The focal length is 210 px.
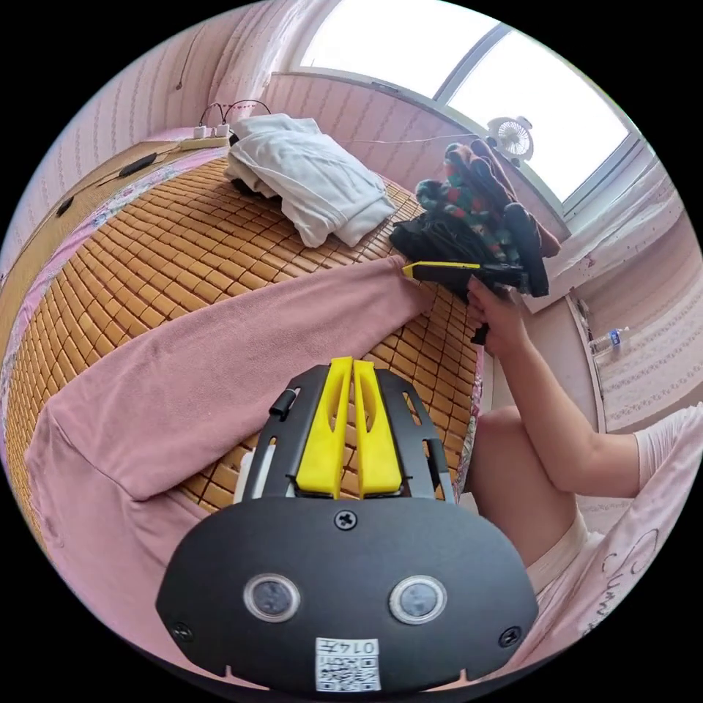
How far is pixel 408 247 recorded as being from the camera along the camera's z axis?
1.312 feet

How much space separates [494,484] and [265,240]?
57.3 centimetres

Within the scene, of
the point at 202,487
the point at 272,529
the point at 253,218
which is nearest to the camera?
the point at 272,529

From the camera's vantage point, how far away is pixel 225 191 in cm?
31.7

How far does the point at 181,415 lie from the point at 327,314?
218mm

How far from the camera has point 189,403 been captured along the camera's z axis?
0.535 feet

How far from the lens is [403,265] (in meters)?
0.37

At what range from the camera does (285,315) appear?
256 mm

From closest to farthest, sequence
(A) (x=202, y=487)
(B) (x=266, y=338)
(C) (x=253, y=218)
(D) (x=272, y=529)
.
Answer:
(D) (x=272, y=529) → (A) (x=202, y=487) → (B) (x=266, y=338) → (C) (x=253, y=218)

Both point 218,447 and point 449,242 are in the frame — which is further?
point 449,242

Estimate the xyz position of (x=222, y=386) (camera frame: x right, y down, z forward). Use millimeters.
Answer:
(-136, 28, 187)

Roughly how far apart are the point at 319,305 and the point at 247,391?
0.15m

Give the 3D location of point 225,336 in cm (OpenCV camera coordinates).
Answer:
(-15.0, -2.6, 21.1)

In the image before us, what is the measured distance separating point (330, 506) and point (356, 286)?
0.31 metres

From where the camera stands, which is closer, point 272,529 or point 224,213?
point 272,529

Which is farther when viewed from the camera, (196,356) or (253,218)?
(253,218)

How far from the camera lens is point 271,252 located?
29.8cm

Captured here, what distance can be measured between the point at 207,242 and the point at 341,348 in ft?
0.96

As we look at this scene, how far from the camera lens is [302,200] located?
0.29 metres

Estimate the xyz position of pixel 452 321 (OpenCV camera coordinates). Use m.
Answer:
(0.196, -0.076, 0.388)

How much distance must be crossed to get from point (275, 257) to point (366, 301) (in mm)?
165

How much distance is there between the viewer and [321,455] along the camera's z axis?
0.07 metres

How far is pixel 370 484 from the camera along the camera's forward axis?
60 mm
